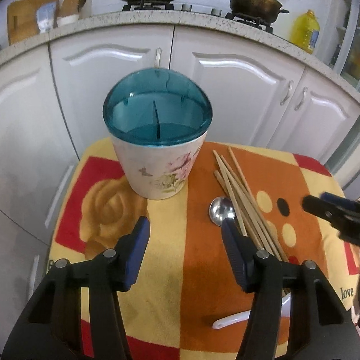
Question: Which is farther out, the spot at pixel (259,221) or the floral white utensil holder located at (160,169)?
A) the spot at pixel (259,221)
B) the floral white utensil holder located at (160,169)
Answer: A

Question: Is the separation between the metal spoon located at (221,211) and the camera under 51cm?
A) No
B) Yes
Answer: B

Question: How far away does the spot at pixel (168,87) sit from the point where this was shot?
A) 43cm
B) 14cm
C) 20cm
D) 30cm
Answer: C

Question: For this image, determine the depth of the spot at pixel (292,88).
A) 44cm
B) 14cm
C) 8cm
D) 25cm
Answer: A

